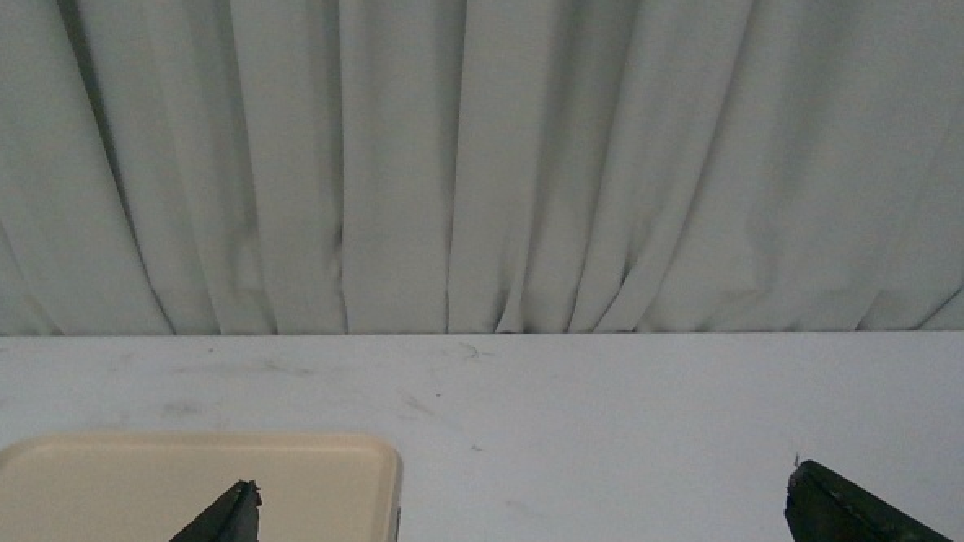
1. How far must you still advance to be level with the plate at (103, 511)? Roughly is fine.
~10 inches
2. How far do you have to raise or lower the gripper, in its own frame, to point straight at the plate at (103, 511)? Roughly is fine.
10 inches down
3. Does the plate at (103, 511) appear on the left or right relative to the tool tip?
left
